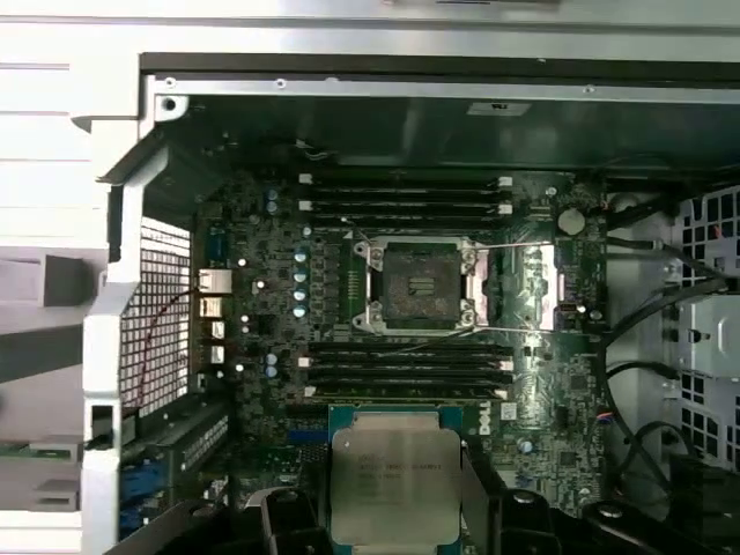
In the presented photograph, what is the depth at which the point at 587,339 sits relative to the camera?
35.1 centimetres

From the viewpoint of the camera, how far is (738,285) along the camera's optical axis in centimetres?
29.1

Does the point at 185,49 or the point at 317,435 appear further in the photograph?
the point at 317,435

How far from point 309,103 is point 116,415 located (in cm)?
16.7

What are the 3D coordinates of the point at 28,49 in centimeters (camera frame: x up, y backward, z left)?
(19.3, -37.7, 28.1)

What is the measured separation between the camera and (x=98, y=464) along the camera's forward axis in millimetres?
199

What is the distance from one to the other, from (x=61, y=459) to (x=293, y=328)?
0.650 feet

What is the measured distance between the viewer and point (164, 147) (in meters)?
0.22

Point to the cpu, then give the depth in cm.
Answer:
(396, 482), 15.0 cm

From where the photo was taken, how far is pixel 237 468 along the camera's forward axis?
295mm

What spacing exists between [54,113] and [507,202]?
0.37 metres

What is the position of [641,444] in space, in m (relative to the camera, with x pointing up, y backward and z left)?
(-0.119, -0.334, -0.201)

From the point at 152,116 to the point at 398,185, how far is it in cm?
18.9

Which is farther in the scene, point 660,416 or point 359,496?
point 660,416

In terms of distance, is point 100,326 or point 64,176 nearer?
point 100,326

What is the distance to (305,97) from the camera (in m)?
0.21

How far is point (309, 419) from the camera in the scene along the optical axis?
1.142 feet

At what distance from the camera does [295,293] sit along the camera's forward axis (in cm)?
34.5
